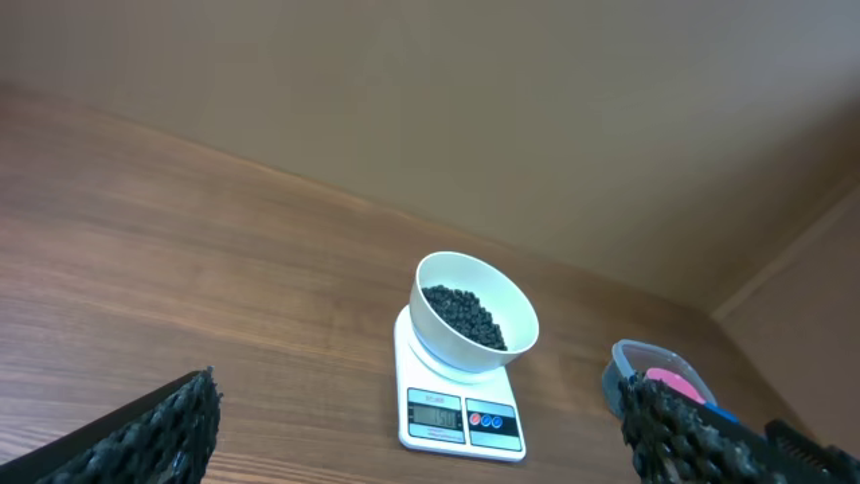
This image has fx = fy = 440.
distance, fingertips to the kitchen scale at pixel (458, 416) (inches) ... 16.6
